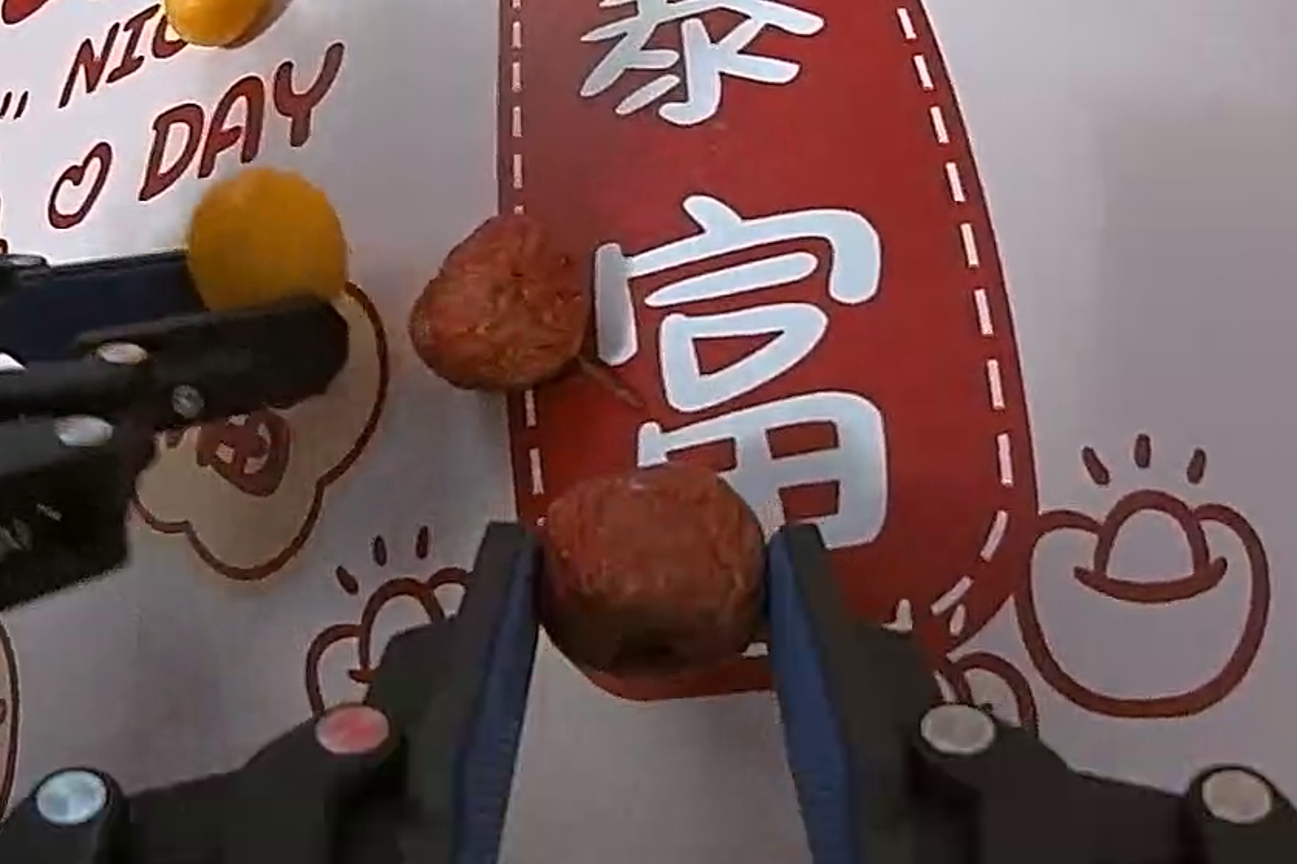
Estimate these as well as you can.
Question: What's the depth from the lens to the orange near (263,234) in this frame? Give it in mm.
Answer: 166 mm

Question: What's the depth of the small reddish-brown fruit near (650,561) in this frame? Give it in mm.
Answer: 115 mm

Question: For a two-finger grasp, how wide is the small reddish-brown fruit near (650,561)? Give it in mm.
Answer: 28 mm

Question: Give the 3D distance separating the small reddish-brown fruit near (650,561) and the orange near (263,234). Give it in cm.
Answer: 10 cm

